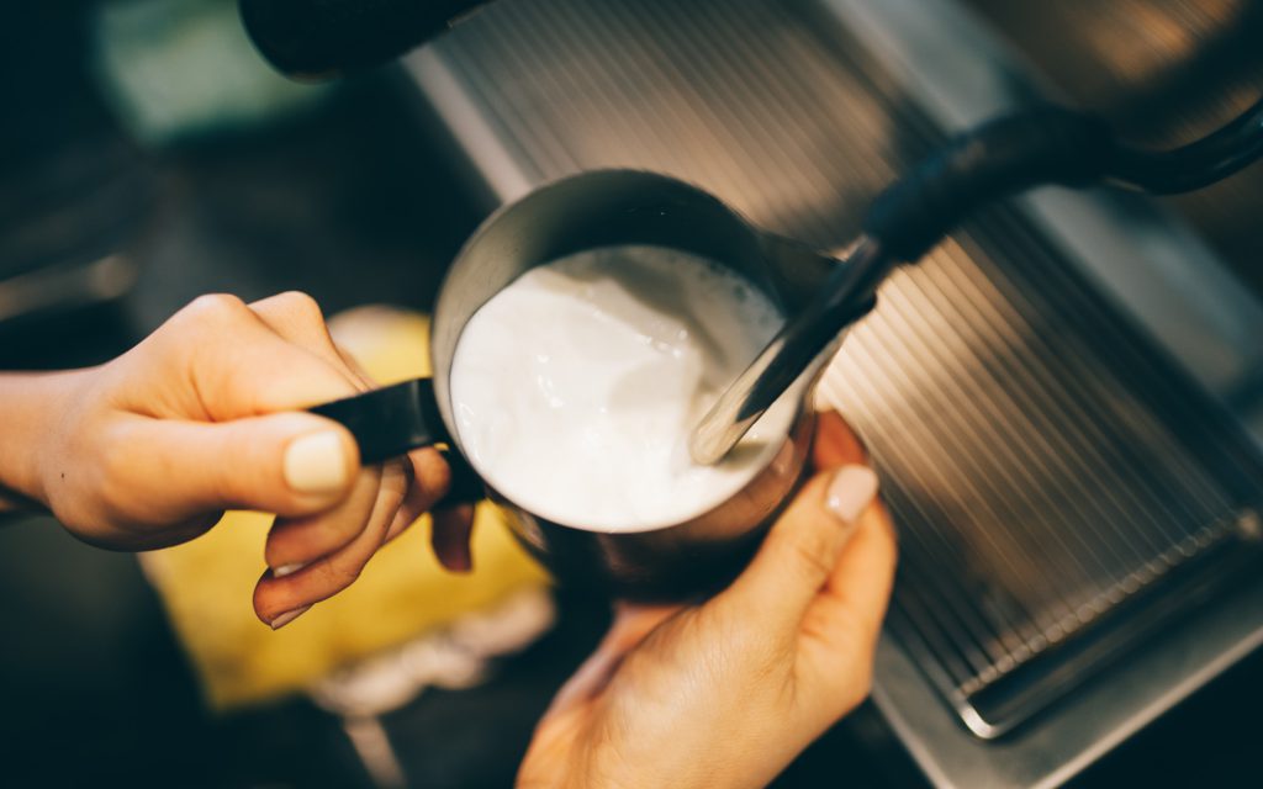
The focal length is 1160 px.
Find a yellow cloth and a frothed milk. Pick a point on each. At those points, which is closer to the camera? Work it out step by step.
Yellow cloth: at (354, 613), depth: about 43.3 cm
Frothed milk: at (613, 385), depth: about 27.2 cm
Depths: 27.2 < 43.3
Closer: frothed milk
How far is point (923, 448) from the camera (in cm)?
32.7
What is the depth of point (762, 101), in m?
0.376
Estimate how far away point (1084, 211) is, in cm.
34.8
